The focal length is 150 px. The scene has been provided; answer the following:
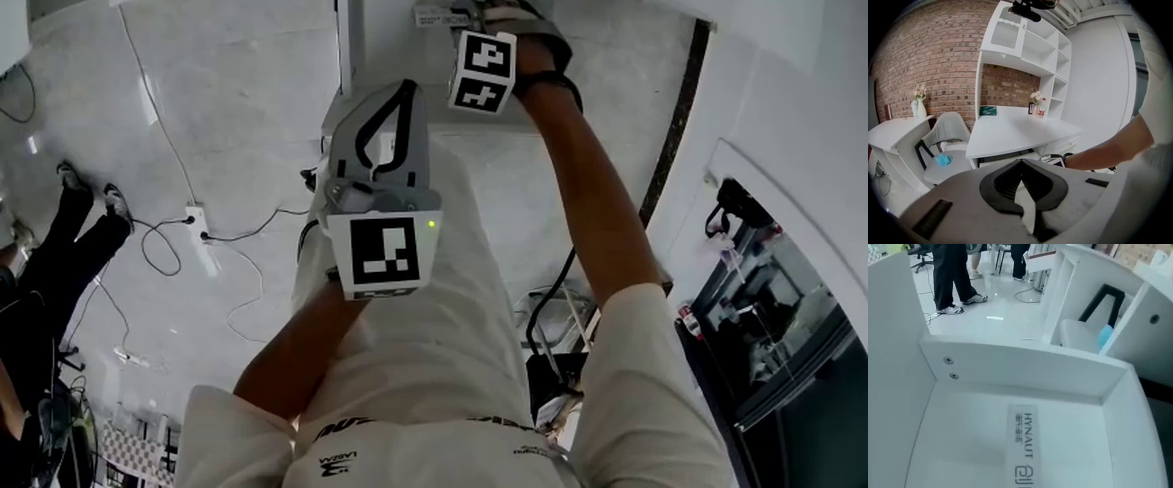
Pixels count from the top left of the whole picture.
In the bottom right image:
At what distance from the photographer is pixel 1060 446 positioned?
0.613 feet

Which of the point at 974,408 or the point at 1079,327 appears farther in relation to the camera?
the point at 1079,327

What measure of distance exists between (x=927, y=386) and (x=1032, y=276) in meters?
2.881

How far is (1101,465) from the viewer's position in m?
0.174

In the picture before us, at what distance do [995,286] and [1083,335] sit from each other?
195.7 centimetres

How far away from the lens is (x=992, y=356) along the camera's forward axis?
203mm

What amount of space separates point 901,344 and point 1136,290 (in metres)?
0.934

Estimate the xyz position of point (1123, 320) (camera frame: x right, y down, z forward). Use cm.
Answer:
(14.2, -7.2, 19.7)

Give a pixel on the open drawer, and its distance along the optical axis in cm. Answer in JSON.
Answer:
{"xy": [1020, 377], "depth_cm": 23.0}

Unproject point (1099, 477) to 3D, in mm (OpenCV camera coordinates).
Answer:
(117, 152, 161)

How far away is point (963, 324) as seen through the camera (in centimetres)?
141.8

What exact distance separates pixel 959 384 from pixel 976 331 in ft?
3.985

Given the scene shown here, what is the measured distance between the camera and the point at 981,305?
1722 mm

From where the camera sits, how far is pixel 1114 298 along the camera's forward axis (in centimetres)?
67.1

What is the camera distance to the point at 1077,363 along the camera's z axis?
0.209 metres

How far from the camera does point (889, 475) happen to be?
0.100 m

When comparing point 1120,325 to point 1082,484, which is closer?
point 1082,484

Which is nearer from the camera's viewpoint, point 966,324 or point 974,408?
point 974,408
